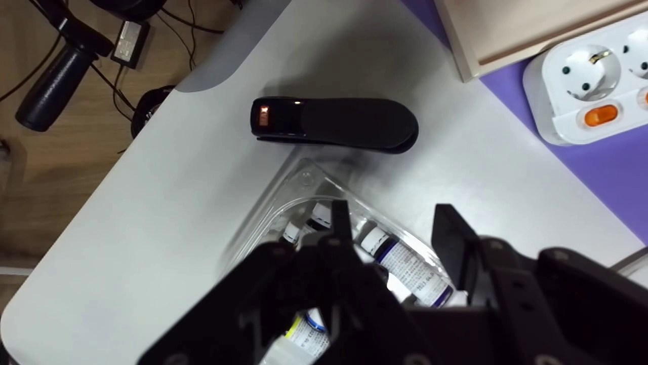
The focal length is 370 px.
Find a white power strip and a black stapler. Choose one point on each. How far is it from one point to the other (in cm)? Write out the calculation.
White power strip: at (585, 77), depth ≈ 27.6 cm
Black stapler: at (372, 124), depth ≈ 26.9 cm
Gap across the image ≈ 16.3 cm
Depth gap = 27.6 − 26.9 = 0.7 cm
Total distance = √(gap across the image² + depth gap²) = √(16.3² + 0.7²) = 16.3 cm
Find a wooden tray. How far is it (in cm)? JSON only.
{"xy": [502, 31], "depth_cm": 29.8}
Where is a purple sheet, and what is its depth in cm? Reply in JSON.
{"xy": [606, 162], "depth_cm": 30.0}
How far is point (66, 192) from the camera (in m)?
1.17
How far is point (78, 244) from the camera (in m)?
0.36
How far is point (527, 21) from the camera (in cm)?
29.6
